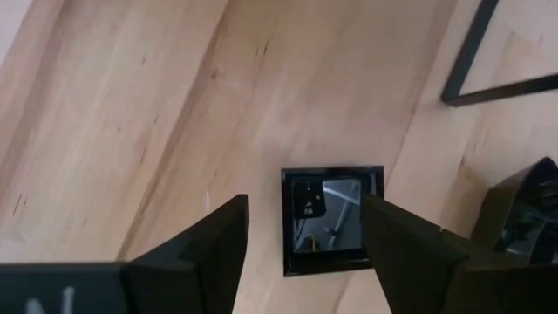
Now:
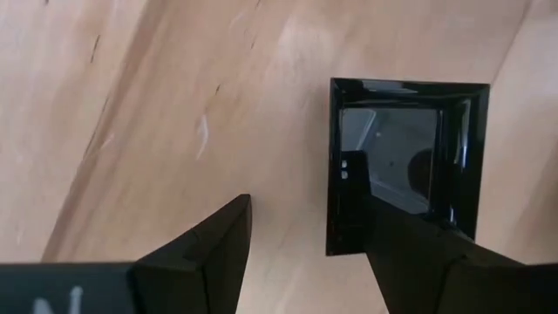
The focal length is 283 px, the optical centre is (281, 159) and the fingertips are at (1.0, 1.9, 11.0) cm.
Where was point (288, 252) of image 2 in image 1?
[261, 275]
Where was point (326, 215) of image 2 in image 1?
[283, 248]
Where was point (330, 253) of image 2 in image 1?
[285, 275]
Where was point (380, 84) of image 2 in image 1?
[312, 170]
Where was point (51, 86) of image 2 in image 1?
[118, 177]
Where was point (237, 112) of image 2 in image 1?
[227, 187]
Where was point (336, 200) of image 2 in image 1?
[288, 240]
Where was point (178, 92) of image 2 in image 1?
[191, 178]
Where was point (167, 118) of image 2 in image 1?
[185, 193]
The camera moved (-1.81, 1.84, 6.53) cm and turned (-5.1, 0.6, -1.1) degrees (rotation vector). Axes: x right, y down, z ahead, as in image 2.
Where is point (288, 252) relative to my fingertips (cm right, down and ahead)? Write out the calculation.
Same point in image 1: (261, 275)
Lens distortion: small
Corrected for the turn = (261, 275) rotated by (5.1, -0.6, 1.1) degrees = (257, 246)
Parallax in x = 257 - 288 = -31 px
Pixels from centre = 257 - 281 = -24 px
Depth = (focal length · move right - pixels from centre · move ahead) / parallax = (283 · (-1.81) - (-24) · 6.53) / (-31) = (-512.23 - (-156.72)) / (-31) = -355.51 / (-31) = 11.5 cm
Right of the camera = (x - centre x) · depth / focal length = (288 - 281) · 11.5 / 283 = 0.3 cm
Down from the camera = (y - centre y) · depth / focal length = (252 - 159) · 11.5 / 283 = 3.8 cm
Offset = (right, down, depth) - fingertips = (0.3, 3.8, 11.5) - (1.0, 1.9, 11.0) = (-0.7, 1.9, 0.5) cm
Would the fingertips close on that exact spot? no
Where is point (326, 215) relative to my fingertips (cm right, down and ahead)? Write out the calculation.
Same point in image 1: (283, 248)
Lens distortion: small
Corrected for the turn = (283, 248) rotated by (5.1, -0.6, 1.1) degrees = (279, 221)
Parallax in x = 279 - 326 = -47 px
Pixels from centre = 279 - 281 = -2 px
Depth = (focal length · move right - pixels from centre · move ahead) / parallax = (283 · (-1.81) - (-2) · 6.53) / (-47) = (-512.23 - (-13.06)) / (-47) = -499.17 / (-47) = 10.6 cm
Right of the camera = (x - centre x) · depth / focal length = (326 - 281) · 10.6 / 283 = 1.7 cm
Down from the camera = (y - centre y) · depth / focal length = (215 - 159) · 10.6 / 283 = 2.1 cm
Offset = (right, down, depth) - fingertips = (1.7, 2.1, 10.6) - (1.0, 1.9, 11.0) = (0.7, 0.2, -0.4) cm
Would the fingertips close on that exact spot? yes
